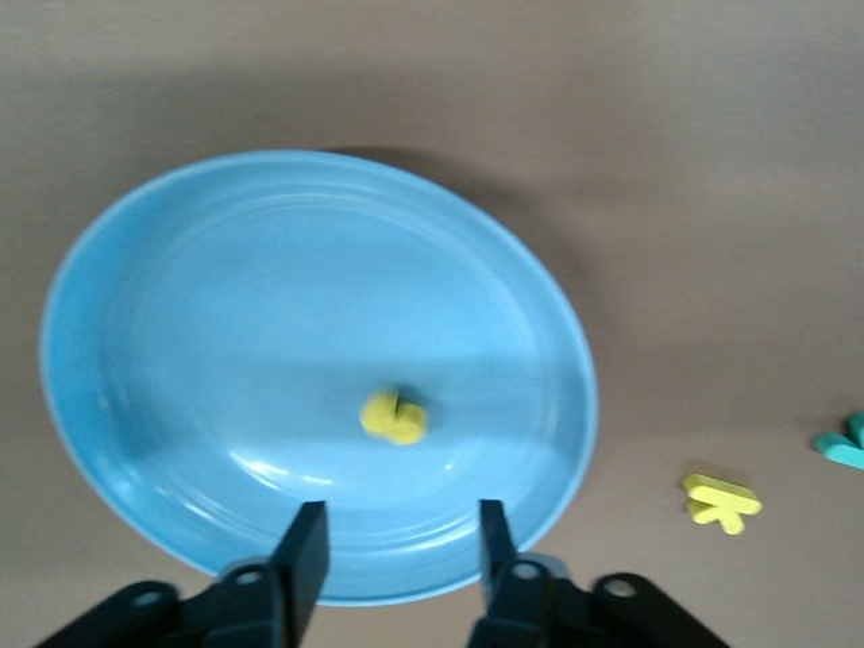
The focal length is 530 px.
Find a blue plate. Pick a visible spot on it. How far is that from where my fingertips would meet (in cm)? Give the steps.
Where the fingertips would meet: pixel (403, 527), depth ≈ 16.4 cm
Blue plate: pixel (203, 351), depth ≈ 19.7 cm
Forward = object depth − fingertip depth = 19.7 − 16.4 = 3.3 cm
Right of the fingertips ≈ -7.8 cm
Down from the fingertips ≈ -5.4 cm
Total distance = √(forward² + right² + down²) = √(3.3² + (-7.8)² + (-5.4)²) = 10.0 cm
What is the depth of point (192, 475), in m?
0.221
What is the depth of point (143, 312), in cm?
18.5
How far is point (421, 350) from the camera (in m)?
0.194
